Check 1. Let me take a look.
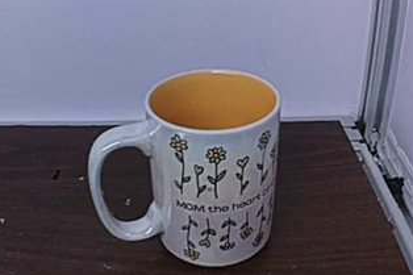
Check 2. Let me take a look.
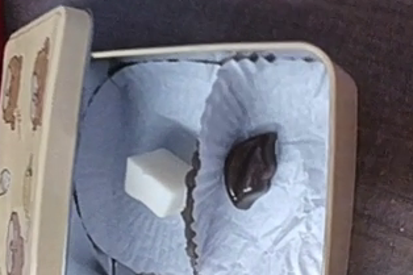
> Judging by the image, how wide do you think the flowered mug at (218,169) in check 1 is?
12.0 centimeters
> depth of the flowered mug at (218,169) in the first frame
25.9 centimeters
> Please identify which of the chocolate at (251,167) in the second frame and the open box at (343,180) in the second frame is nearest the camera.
the open box
